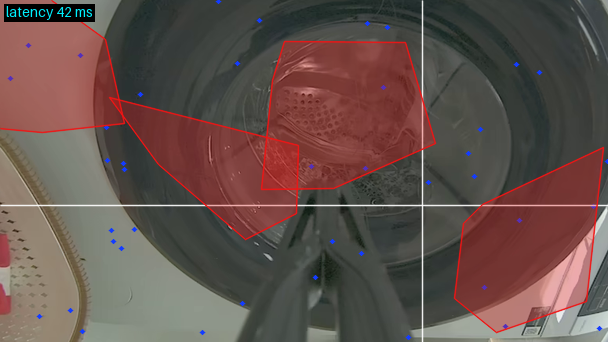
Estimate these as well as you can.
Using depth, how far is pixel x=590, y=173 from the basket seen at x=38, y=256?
Approx. 56.1 cm.

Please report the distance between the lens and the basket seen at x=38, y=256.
Approx. 43.0 cm.

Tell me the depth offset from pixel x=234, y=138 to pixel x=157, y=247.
Approx. 5.9 cm.

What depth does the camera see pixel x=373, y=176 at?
Approx. 43.0 cm.

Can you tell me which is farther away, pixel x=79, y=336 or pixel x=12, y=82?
Pixel x=79, y=336.

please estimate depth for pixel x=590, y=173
Approx. 31.1 cm.

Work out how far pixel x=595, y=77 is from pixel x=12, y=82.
Approx. 50.8 cm.

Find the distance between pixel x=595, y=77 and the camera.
Approx. 27.3 cm.

